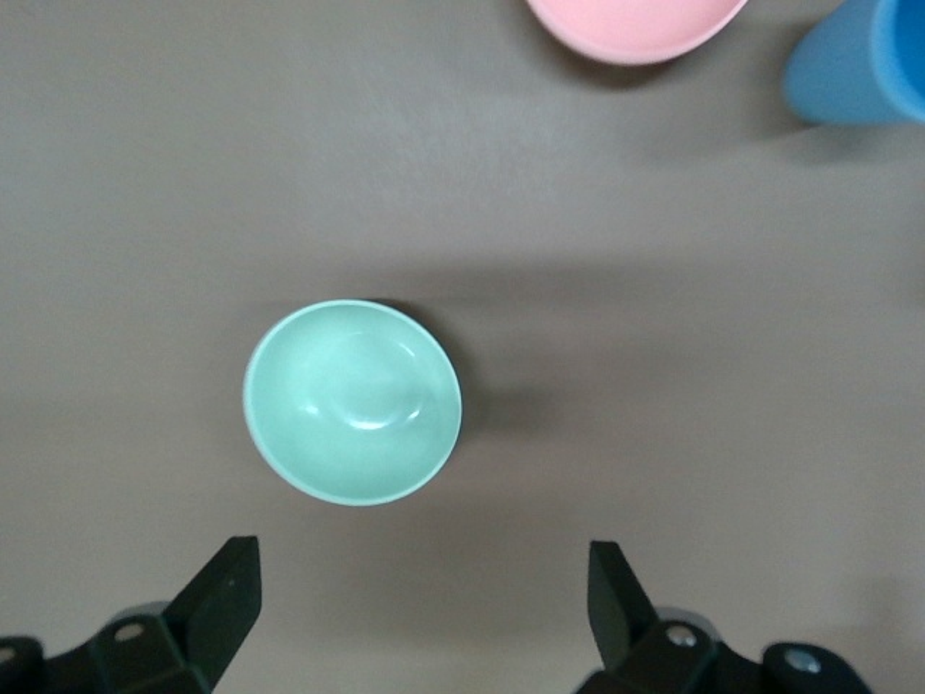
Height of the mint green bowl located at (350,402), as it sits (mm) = 48
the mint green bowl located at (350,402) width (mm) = 137
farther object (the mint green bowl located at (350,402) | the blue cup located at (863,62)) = mint green bowl
